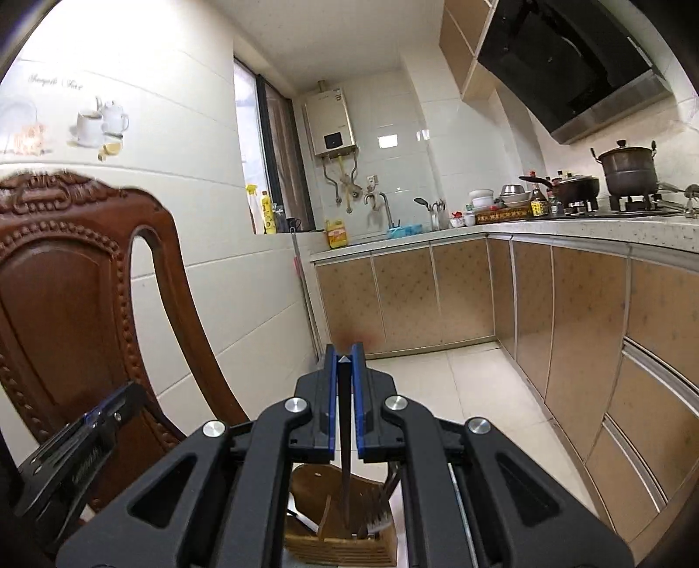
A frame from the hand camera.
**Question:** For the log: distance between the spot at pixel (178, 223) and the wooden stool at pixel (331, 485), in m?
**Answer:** About 0.803 m.

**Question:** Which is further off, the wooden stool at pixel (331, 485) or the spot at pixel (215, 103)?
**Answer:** The spot at pixel (215, 103).

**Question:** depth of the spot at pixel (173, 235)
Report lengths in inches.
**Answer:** About 13.5 in.

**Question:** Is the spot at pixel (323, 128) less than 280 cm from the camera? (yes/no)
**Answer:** Yes.

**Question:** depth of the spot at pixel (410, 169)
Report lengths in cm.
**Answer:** About 201.7 cm.

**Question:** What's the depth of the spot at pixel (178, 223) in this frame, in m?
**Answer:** About 0.707 m.

